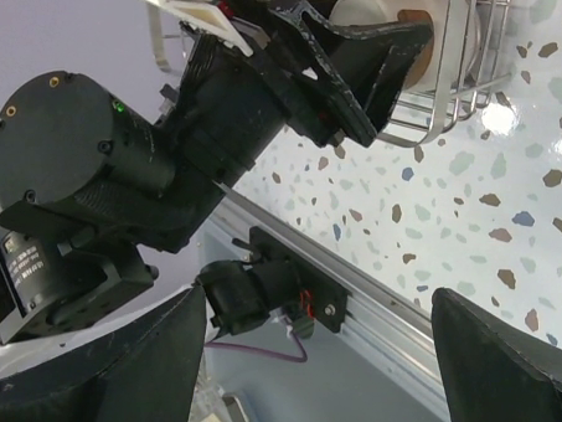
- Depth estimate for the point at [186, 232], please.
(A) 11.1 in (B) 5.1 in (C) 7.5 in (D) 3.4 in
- A
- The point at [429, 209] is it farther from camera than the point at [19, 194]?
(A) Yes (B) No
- A
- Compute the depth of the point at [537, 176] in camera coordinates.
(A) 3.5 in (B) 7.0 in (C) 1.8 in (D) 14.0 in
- D
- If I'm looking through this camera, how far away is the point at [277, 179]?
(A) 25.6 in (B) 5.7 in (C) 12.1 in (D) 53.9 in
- A
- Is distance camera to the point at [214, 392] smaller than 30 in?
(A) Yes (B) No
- B
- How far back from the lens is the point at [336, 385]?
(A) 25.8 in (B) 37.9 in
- A
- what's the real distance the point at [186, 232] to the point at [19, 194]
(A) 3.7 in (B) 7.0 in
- A
